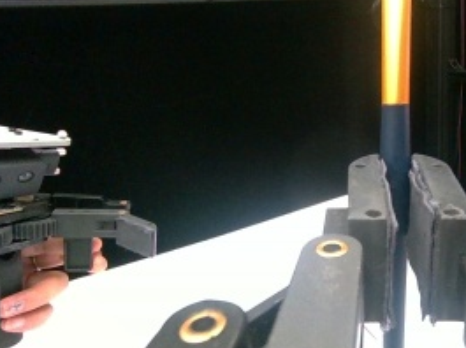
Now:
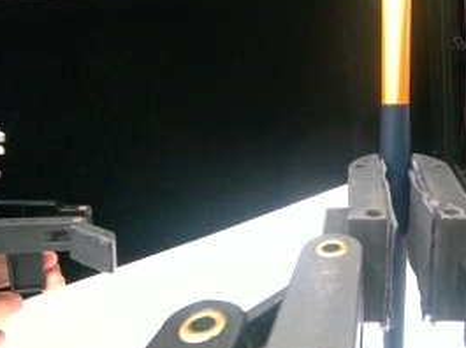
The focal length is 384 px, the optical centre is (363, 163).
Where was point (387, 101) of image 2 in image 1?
moved
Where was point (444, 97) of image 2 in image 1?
[438, 116]
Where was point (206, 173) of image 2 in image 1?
[208, 178]
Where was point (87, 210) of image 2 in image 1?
[126, 204]
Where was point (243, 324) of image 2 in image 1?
on the gripper
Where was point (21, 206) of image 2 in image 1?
[78, 203]
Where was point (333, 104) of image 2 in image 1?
[332, 118]
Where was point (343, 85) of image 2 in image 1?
[343, 100]
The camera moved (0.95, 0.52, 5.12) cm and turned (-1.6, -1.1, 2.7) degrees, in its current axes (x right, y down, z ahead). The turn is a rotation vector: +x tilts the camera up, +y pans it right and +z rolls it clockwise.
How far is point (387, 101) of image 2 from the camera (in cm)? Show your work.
In image 1: it moved, so can't triangulate
Depth: about 8.8 cm
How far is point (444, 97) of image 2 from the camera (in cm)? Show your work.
In image 1: (438, 116)
Lens distortion: small
With the camera's turn undone = (438, 116) rotated by (1.6, 1.1, -2.7) degrees = (443, 101)
Disparity in y = 101 - 97 = 4 px, too small to triangulate
Depth: about 137.3 cm
